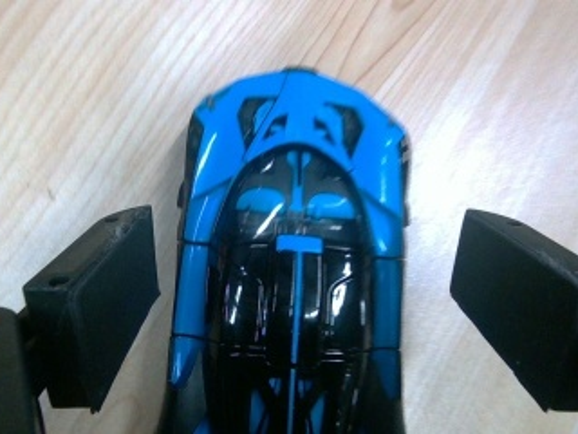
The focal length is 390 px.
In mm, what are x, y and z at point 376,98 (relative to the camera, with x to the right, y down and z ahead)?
(33, -45, 150)

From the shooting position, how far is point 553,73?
0.522ft

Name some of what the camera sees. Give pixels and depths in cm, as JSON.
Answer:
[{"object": "car", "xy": [297, 237], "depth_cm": 10.2}]

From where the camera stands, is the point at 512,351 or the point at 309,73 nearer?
the point at 512,351

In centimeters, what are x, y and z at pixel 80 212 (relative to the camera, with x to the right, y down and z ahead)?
(-7.1, -0.2, 12.9)

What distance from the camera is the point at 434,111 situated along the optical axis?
0.494ft

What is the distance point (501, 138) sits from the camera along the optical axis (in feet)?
0.495

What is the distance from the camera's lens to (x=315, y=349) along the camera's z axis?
0.319 ft

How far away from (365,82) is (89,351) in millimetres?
129

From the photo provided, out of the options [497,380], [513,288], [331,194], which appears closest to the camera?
[513,288]

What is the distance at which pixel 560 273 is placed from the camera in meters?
0.070

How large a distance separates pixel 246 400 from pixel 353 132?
0.259 ft

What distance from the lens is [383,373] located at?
10.2 cm

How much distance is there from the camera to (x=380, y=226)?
11.0 cm

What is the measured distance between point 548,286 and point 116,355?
0.084 meters

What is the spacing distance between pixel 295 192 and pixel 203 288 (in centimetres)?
3.6

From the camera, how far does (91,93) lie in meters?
0.138

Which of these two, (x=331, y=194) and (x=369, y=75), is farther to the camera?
(x=369, y=75)
